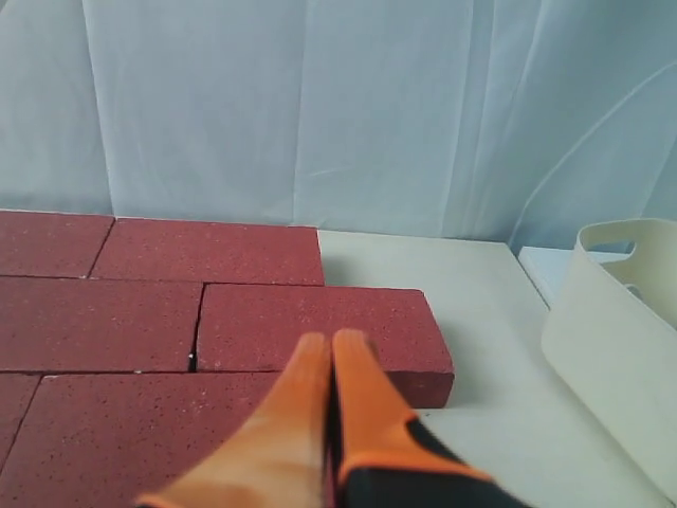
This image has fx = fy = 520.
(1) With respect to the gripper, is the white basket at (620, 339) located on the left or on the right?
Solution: Right, no doubt.
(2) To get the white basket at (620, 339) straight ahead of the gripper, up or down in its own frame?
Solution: Move the gripper down.
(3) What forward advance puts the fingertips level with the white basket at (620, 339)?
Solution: The white basket at (620, 339) is 290 mm ahead.
